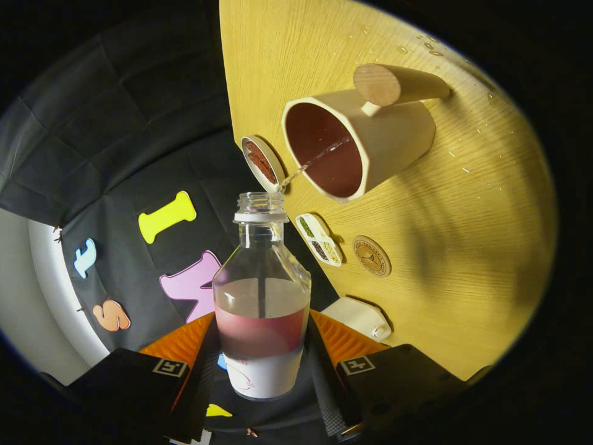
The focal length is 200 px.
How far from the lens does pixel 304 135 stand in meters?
0.106

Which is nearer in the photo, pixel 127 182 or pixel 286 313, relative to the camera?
pixel 286 313

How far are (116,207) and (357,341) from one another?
120.8 cm

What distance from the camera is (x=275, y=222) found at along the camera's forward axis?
0.353 feet

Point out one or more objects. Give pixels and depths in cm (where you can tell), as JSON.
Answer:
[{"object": "bottle", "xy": [261, 296], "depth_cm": 9.6}, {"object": "round coaster", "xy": [372, 256], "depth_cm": 33.7}, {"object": "cup", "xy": [359, 139], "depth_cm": 6.3}, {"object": "small divided dish", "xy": [320, 239]}]

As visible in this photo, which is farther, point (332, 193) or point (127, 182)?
point (127, 182)

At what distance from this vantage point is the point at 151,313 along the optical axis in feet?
2.124

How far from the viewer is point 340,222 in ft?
1.234

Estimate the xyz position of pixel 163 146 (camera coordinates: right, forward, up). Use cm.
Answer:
(-66.9, 81.6, 46.8)

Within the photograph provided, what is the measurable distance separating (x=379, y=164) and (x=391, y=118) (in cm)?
2.5

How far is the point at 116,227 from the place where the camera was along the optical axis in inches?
28.96

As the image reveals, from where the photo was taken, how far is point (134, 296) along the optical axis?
65.8cm

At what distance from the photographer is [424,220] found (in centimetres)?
18.8

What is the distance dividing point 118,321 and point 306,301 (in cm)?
116.7

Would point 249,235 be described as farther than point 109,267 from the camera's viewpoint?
No

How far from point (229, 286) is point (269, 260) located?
1.08 inches

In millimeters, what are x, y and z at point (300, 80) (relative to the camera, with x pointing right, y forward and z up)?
(14, 193, 203)

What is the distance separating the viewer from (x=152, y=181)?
81.8 centimetres
